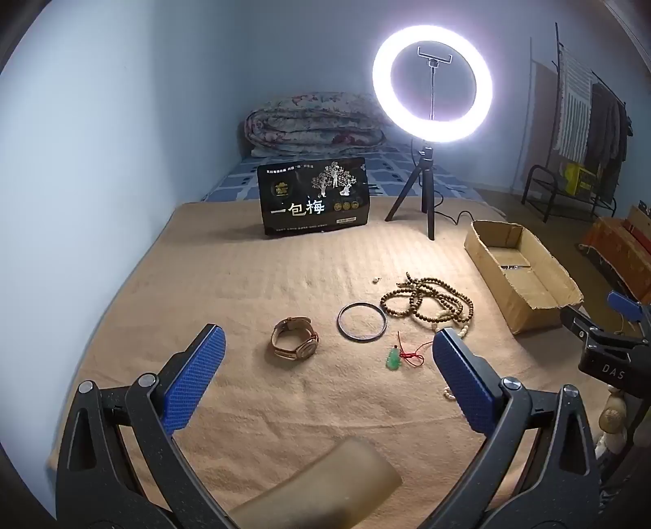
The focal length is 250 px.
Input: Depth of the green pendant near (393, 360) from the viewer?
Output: 28.9cm from the camera.
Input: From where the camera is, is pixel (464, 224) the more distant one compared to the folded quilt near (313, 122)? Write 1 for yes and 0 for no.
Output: 0
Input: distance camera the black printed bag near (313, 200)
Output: Its depth is about 51.8cm.
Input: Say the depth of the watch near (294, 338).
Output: About 32.2cm.
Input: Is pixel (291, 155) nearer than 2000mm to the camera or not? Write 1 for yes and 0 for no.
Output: 1
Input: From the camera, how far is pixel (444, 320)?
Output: 32.6cm.
